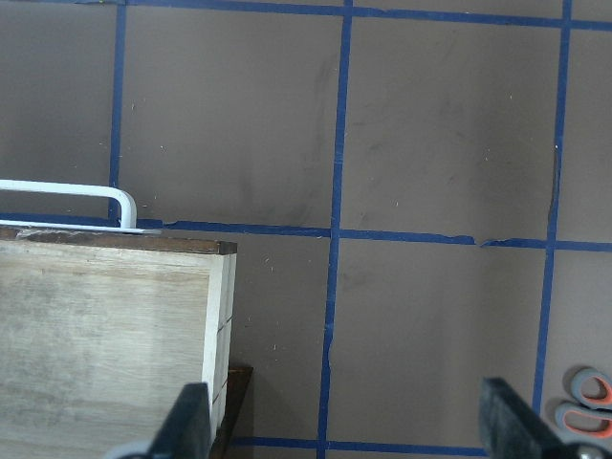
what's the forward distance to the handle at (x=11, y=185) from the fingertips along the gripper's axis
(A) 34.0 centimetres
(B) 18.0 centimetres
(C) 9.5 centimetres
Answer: (B)
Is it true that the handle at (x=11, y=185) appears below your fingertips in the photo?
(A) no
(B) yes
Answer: (A)
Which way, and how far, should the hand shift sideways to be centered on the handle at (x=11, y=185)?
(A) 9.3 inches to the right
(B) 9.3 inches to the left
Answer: (B)
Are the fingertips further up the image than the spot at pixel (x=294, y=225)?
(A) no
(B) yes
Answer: (A)
